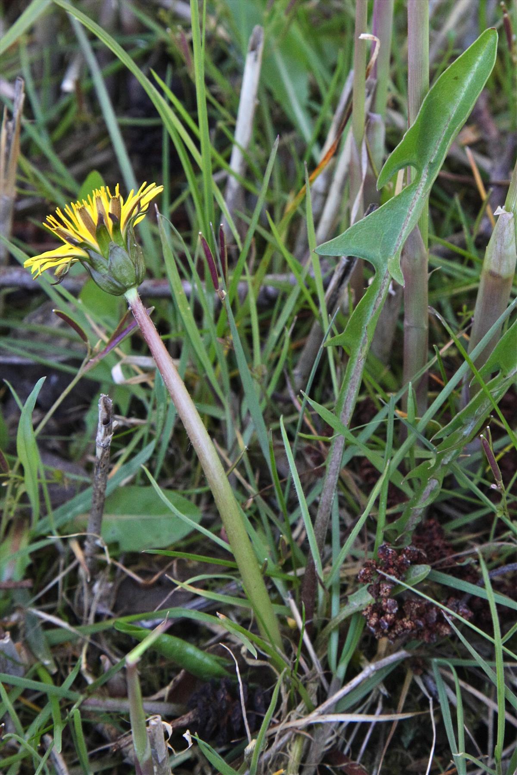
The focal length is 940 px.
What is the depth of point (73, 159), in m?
0.322
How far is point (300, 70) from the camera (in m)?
0.295
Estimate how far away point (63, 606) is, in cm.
23.2
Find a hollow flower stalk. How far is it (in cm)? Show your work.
Pixel: (122, 276)
Endpoints: (83, 202), (281, 644)
Apparent size = √((281 − 83)² + (644 − 202)²) = 484 px
Real size ≈ 9.4 cm
Depth = focal length × real size / apparent size = 940 × 9.4 / 484 = 18.3 cm
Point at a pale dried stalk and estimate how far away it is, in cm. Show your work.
Pixel: (244, 119)
Endpoints: (227, 236), (258, 25)
Apparent size = √((258 − 227)² + (236 − 25)²) = 213 px
Real size ≈ 5.8 cm
Depth = focal length × real size / apparent size = 940 × 5.8 / 213 = 25.6 cm
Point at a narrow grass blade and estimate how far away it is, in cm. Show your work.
Pixel: (301, 502)
Endpoints: (280, 418), (322, 577)
Apparent size = √((322 − 280)² + (577 − 418)²) = 164 px
Real size ≈ 3.4 cm
Depth = focal length × real size / apparent size = 940 × 3.4 / 164 = 19.5 cm
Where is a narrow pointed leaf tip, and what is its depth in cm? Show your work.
Pixel: (418, 156)
Endpoints: (365, 258), (493, 30)
Apparent size = √((493 − 365)² + (258 − 30)²) = 261 px
Real size ≈ 5.0 cm
Depth = focal length × real size / apparent size = 940 × 5.0 / 261 = 18.0 cm
